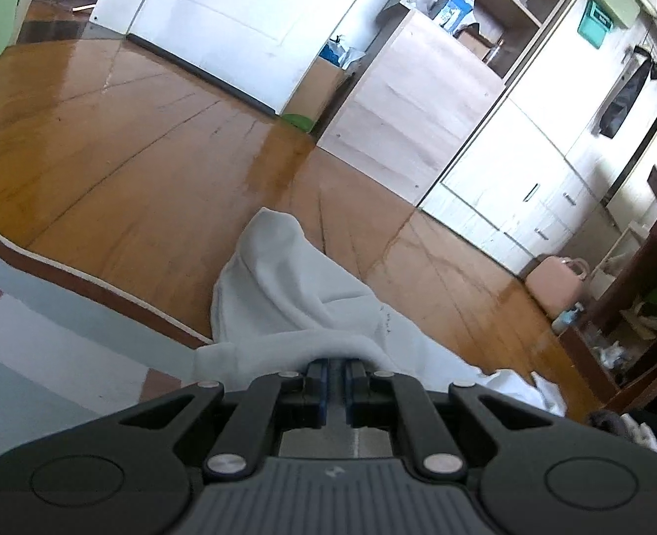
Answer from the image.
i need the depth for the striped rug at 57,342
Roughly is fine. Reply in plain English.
Along the camera's viewing axis, the striped rug at 57,342 is 243 mm out.
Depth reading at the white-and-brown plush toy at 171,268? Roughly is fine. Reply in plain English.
No white-and-brown plush toy in view, so I can't say.
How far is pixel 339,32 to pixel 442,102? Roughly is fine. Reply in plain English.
The distance from pixel 339,32 to pixel 442,102 is 446 mm.
